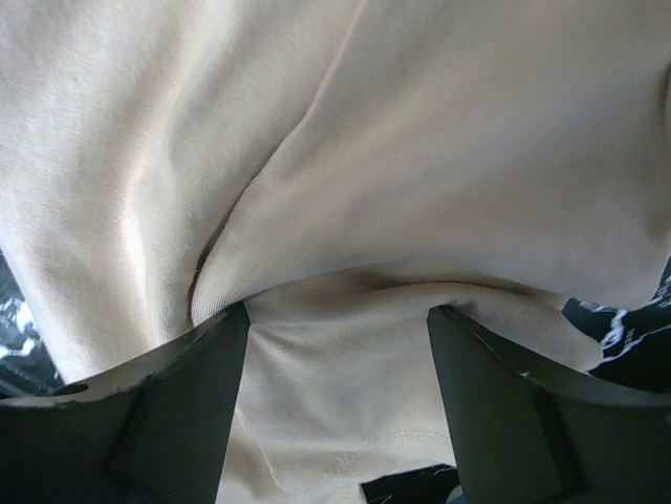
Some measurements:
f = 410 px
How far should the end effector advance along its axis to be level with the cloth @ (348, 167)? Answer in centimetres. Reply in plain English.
For the fingertips to be even with the cloth @ (348, 167), the arm must advance 1.7 cm.
